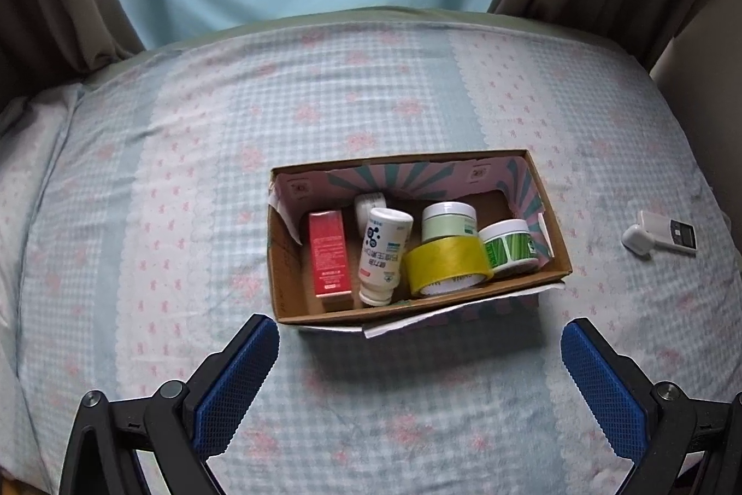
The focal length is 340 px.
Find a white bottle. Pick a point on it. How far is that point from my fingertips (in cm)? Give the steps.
Where the fingertips would meet: at (421, 311), depth ≈ 13.1 cm
White bottle: at (382, 254), depth ≈ 35.8 cm
Ahead = object depth - fingertip depth = 35.8 - 13.1 = 22.7 cm
Right of the fingertips ≈ -4.2 cm
Down from the fingertips ≈ -0.2 cm
Straight-line distance = sqrt(ahead^2 + right^2 + down^2) = sqrt(22.7^2 + (-4.2)^2 + (-0.2)^2) = 23.1 cm
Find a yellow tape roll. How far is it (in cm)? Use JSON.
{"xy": [449, 265], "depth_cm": 34.6}
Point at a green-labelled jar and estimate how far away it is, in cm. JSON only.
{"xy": [507, 243], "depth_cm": 38.8}
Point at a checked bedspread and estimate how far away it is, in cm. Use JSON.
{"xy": [367, 106], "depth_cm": 52.9}
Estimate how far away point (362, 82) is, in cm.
55.1
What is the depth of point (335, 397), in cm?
34.6
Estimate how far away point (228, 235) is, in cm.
41.0
